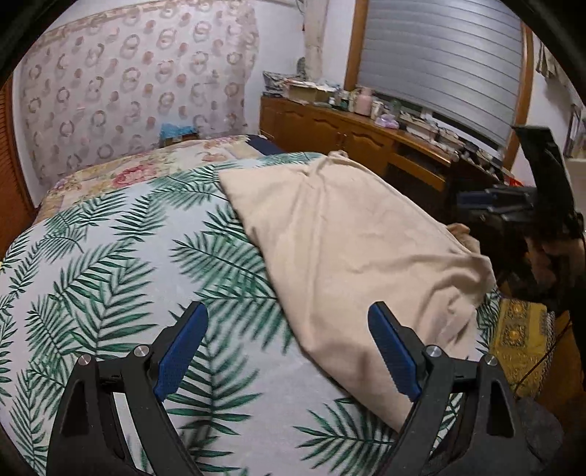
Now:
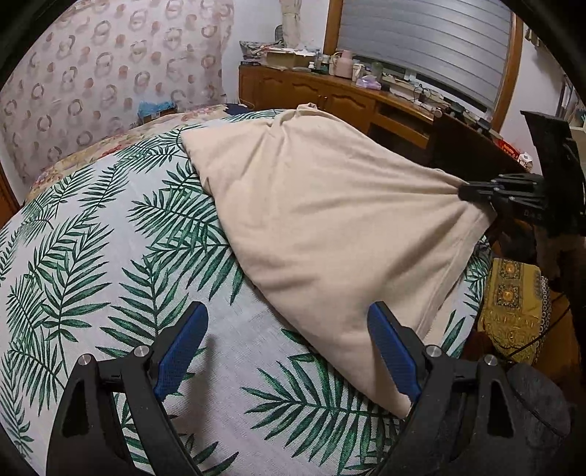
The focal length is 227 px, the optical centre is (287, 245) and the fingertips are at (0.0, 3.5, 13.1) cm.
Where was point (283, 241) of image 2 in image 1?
[324, 294]
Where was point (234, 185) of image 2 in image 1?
[280, 238]
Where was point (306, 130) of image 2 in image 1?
[340, 182]
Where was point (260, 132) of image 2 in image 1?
[298, 181]
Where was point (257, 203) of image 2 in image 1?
[302, 257]
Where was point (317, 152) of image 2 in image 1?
[352, 207]
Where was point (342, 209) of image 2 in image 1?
[374, 263]
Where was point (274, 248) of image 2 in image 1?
[316, 302]
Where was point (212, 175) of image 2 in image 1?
[258, 225]
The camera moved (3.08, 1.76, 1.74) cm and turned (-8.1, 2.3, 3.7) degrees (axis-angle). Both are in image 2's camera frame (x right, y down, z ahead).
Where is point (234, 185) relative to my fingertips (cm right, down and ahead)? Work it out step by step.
Match in image 1: (280, 238)
Lens distortion: small
Corrected for the turn = (280, 238) rotated by (8.1, -2.3, -3.7) degrees = (269, 206)
Shift in x = 269 − 234 = 35 px
Pixels from centre = 269 − 287 = -18 px
Depth = (focal length × move right − pixels from centre × move ahead) / shift = (227 × 3.08 − (-18) × 1.74) / 35 = (699.16 − (-31.32)) / 35 = 730.48 / 35 = 20.9 cm
Right of the camera ≈ -5.1 cm
Down from the camera ≈ -5.8 cm
From the fingertips = (right, down, depth) − fingertips = (-5.1, -5.8, 20.9) − (0.0, 3.5, 13.1) = (-5.1, -9.3, 7.8) cm
Between the fingers? no
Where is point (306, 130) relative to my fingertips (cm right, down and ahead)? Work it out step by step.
Match in image 1: (340, 182)
Lens distortion: small
Corrected for the turn = (340, 182) rotated by (8.1, -2.3, -3.7) degrees = (328, 143)
Shift in x = 328 − 306 = 22 px
Pixels from centre = 328 − 287 = 41 px
Depth = (focal length × move right − pixels from centre × move ahead) / shift = (227 × 3.08 − 41 × 1.74) / 22 = (699.16 − 71.34) / 22 = 627.82 / 22 = 28.5 cm
Right of the camera ≈ 2.5 cm
Down from the camera ≈ -15.9 cm
From the fingertips = (right, down, depth) − fingertips = (2.5, -15.9, 28.5) − (0.0, 3.5, 13.1) = (2.5, -19.4, 15.4) cm
Between the fingers? no
